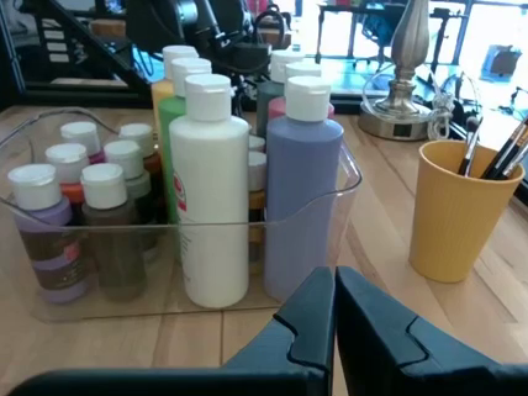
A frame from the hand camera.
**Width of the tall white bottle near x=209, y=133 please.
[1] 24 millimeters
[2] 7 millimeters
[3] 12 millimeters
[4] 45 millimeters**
4

